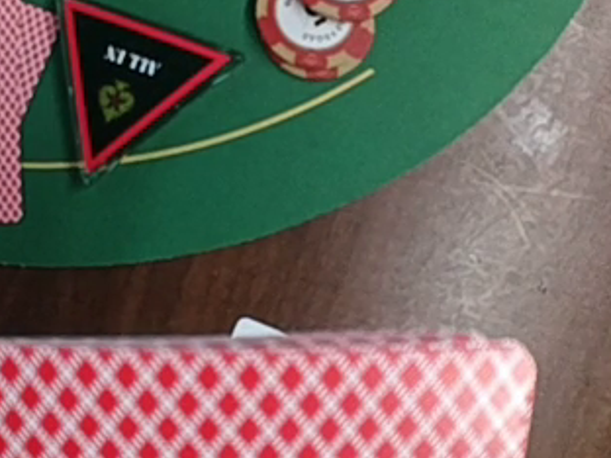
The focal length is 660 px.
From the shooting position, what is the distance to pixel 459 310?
238 millimetres

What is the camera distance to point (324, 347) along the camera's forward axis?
0.205 feet

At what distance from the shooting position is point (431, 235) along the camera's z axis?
23.4 centimetres

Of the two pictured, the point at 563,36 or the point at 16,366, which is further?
the point at 563,36

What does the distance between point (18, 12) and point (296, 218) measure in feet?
0.407

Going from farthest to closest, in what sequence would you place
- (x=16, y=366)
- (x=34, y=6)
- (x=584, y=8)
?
(x=584, y=8)
(x=34, y=6)
(x=16, y=366)

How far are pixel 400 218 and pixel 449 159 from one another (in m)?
0.028

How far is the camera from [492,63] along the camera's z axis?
22.9 centimetres

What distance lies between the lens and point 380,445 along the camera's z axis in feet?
0.206

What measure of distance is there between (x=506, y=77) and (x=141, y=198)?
0.138 metres

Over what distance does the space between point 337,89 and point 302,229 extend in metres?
0.050

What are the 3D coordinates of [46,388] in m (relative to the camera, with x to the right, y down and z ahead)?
(-0.025, 0.016, 0.059)

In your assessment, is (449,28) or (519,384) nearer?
(519,384)

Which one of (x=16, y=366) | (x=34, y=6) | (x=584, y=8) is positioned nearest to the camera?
(x=16, y=366)

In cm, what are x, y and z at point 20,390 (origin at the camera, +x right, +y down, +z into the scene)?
(-2.7, 1.6, 5.9)

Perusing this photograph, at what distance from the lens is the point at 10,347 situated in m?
0.058

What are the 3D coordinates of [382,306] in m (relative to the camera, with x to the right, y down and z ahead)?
(0.028, 0.028, 0.235)

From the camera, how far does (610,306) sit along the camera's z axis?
24.4cm

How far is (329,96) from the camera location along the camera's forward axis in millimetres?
225

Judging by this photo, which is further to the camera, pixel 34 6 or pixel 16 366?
pixel 34 6

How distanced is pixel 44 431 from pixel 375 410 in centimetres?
3.3

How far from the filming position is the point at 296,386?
2.42 inches

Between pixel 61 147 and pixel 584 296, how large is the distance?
0.667 ft
